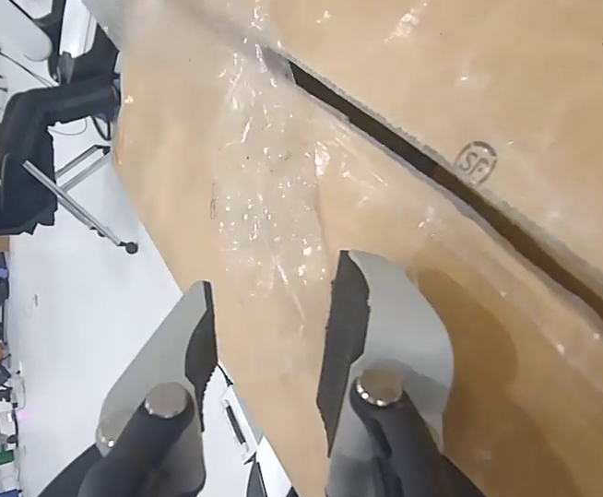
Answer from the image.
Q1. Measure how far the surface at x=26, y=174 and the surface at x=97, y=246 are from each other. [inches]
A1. Roughly 37.0 inches.

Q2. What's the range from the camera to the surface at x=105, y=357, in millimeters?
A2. Looks like 2601 millimeters.

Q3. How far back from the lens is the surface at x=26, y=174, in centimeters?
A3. Maybe 174.7 centimeters.

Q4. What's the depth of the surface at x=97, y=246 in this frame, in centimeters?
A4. Estimated at 263.0 centimeters.

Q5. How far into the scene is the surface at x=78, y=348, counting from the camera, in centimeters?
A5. Depth: 296.8 centimeters.

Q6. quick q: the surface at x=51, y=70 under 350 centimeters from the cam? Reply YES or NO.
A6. YES

